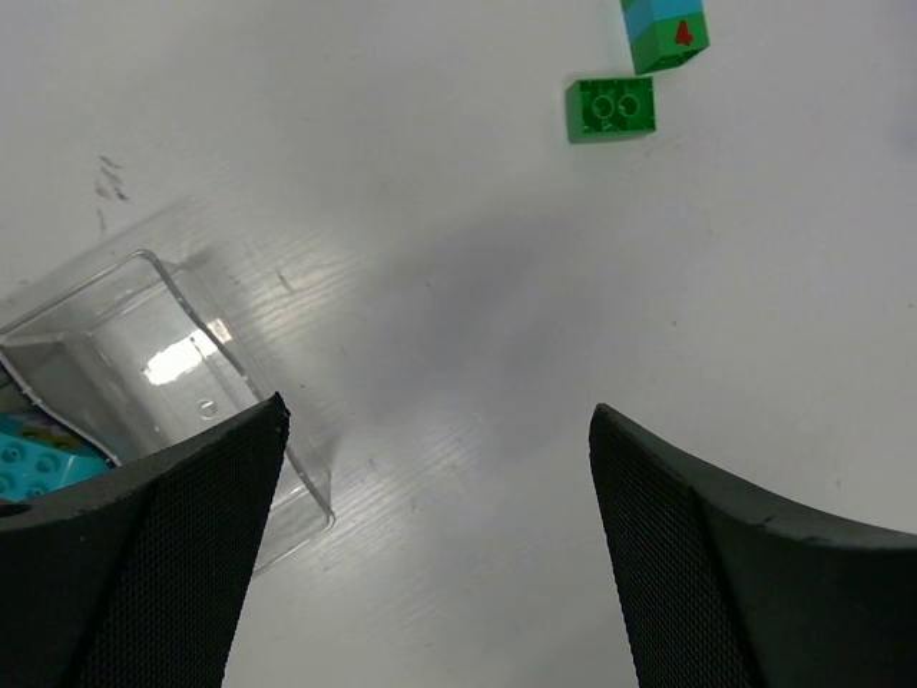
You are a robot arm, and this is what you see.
If the robot finishes with the green brick @ (612, 108) and moves on to the teal brick @ (36, 466), is its sideways motion in the image to the left or right?
Options: left | right
Answer:
left
When passing the green brick @ (612, 108) over to the teal brick @ (36, 466), does the object travel rightward in the photo?
Options: no | yes
Answer:
no
Annotating this image, I draw a line starting at the teal-and-green brick @ (666, 32) and ending at the gripper. Does it head right or left?
Options: left | right
Answer:
left
